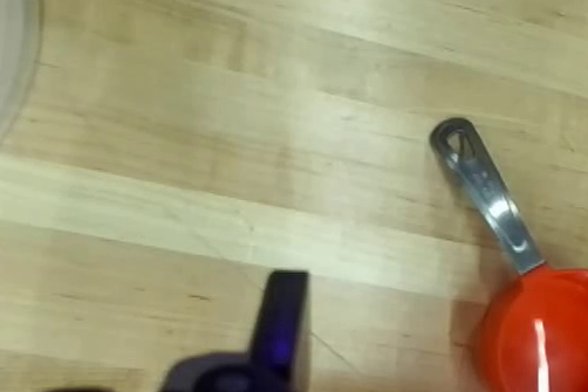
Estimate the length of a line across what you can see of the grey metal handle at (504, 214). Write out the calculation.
Actual span ≈ 7.7 cm
Endpoints: (443, 122), (539, 266)
Apparent span = sqrt((539 - 443)^2 + (266 - 122)^2) = 173 px
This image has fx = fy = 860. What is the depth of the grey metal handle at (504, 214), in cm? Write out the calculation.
Distance = focal length * actual span / apparent span = 860 * 7.7 / 173 = 38.3 cm
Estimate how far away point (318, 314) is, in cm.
38.2
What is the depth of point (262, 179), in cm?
36.9
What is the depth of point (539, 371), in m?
0.406
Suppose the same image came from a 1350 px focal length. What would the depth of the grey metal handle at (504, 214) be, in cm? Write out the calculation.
Distance = focal length * actual span / apparent span = 1350 * 7.7 / 173 = 60.1 cm
